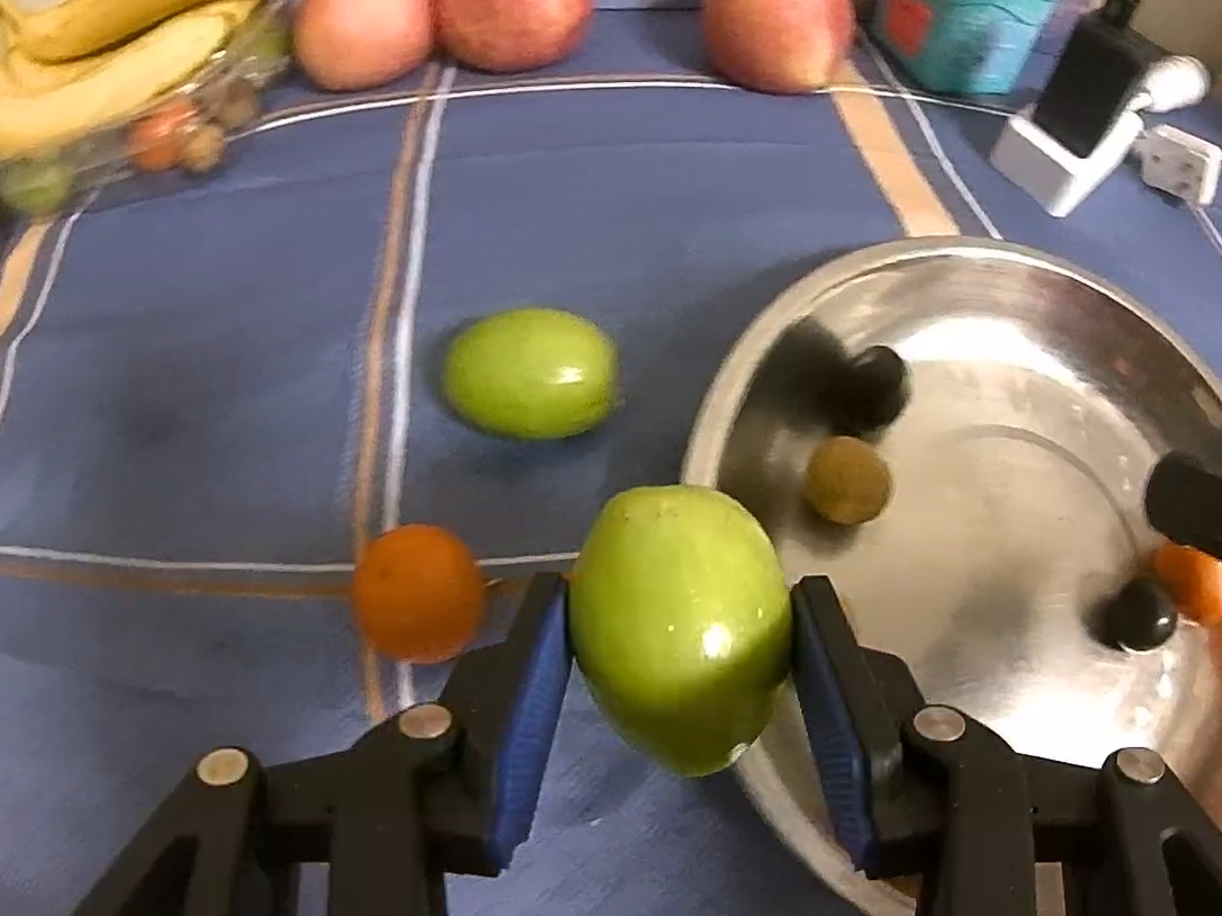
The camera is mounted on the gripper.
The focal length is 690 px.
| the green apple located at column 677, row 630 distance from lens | 10 cm. |
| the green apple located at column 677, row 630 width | 4 cm. |
